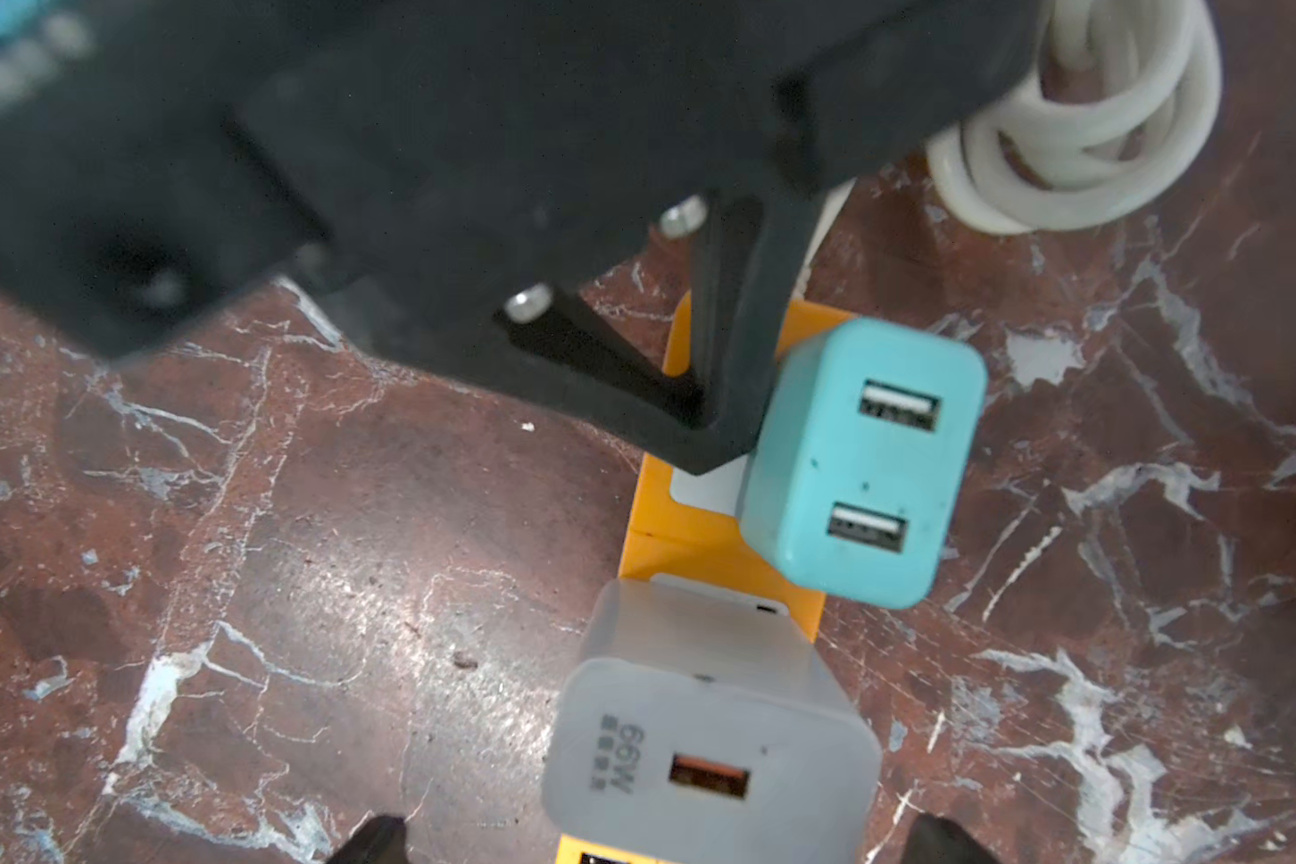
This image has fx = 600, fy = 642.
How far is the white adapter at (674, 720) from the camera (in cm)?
9.0
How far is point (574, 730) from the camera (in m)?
0.092
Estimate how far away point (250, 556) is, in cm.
17.3
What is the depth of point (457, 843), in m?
0.180
